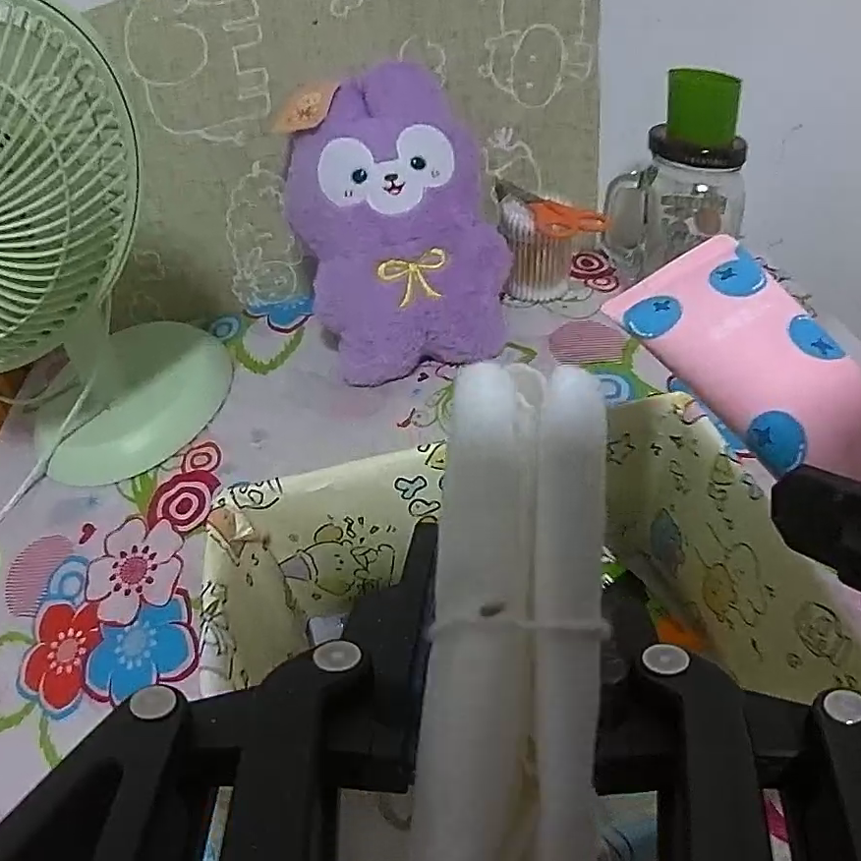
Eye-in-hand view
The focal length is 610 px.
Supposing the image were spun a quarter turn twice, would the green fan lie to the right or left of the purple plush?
right
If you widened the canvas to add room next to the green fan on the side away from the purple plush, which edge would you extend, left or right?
left
